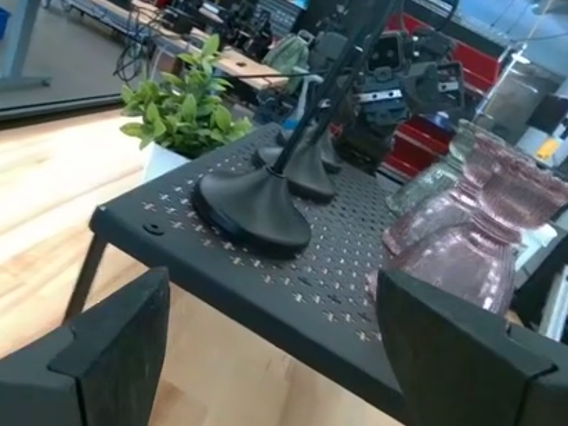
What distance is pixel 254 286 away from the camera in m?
0.189

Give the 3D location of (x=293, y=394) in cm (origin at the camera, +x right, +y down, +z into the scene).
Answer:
(0.6, 14.0, 34.7)

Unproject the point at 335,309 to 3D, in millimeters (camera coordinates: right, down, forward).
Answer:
(22, 43, 206)

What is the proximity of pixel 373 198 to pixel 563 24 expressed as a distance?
374.7cm

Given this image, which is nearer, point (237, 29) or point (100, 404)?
point (100, 404)

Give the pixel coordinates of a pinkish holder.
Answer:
(476, 221)

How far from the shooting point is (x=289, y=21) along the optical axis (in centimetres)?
384.7

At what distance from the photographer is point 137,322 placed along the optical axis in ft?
0.254

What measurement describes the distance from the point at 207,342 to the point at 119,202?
7.47 inches

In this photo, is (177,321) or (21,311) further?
(177,321)

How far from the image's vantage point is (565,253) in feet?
2.418

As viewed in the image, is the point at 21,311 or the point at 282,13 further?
the point at 282,13

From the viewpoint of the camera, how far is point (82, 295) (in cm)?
20.6

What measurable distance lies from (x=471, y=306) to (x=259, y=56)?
260.2 cm

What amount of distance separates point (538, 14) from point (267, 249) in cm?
390.0

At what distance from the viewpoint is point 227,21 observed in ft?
7.201

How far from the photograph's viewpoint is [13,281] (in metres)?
0.296

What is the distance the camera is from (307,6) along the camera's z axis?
379.3cm
